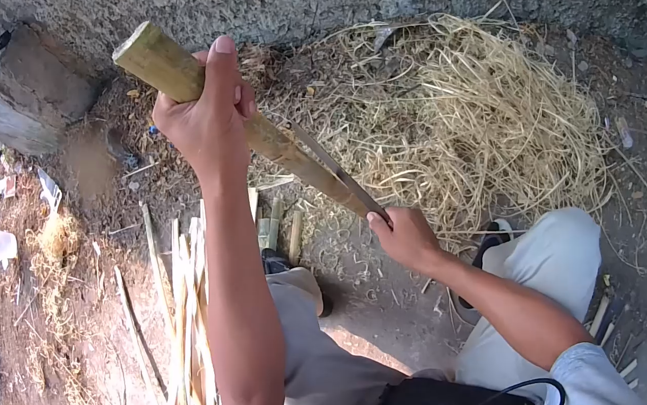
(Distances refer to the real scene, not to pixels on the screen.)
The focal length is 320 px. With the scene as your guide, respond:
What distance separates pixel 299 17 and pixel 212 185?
2.913 feet

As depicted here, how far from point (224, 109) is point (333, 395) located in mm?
370

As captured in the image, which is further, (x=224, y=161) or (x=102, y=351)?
(x=102, y=351)

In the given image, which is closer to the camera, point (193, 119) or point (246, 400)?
point (193, 119)

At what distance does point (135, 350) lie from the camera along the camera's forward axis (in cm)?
83.4

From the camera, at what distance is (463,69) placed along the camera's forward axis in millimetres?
757

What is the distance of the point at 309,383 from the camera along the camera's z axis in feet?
1.15

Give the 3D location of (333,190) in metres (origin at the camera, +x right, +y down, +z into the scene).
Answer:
(0.016, -0.020, 0.518)

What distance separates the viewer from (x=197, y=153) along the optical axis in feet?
0.77

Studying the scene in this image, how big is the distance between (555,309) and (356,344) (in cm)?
55.0

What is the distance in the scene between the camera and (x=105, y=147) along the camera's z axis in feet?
3.25

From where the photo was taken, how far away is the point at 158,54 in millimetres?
174

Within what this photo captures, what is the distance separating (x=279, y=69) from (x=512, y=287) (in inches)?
36.53

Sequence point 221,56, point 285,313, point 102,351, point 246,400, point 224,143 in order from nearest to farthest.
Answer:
1. point 221,56
2. point 224,143
3. point 246,400
4. point 285,313
5. point 102,351

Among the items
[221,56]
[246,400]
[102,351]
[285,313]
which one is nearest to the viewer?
[221,56]

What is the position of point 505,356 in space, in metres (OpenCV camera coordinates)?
(0.262, 0.224, 0.358)

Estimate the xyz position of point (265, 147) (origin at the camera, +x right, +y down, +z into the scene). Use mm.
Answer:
(-62, -59, 335)

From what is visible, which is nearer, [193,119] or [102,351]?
[193,119]

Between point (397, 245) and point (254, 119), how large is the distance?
0.26 meters

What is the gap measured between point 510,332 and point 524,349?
31 millimetres

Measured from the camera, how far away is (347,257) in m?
0.83

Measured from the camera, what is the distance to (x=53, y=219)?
981 millimetres

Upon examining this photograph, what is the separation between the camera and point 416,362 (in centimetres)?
70.6
